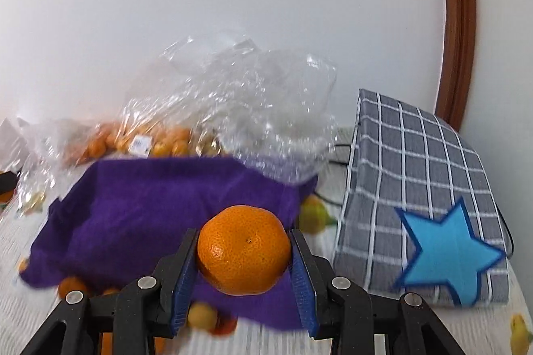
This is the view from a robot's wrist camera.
Right or left? Which way must the blue star be moved for it to appear horizontally centred in the photo?
Answer: left
relative to the camera, is the blue star farther or closer than the purple towel near x=128, y=213?
Answer: closer
Horizontally speaking, does the purple towel near x=128, y=213 need to move left or right to be in the middle of the image?
Answer: right
For the large orange near x=244, y=246, the stationary target, which direction must the purple towel near x=128, y=213 be moved horizontally in the image?
Answer: right
Is the width of the large orange near x=244, y=246 under 9 cm?
Answer: yes
To get the large orange near x=244, y=246 over to the purple towel near x=128, y=213, would it have to move closer to the camera or farther from the camera?
Answer: farther
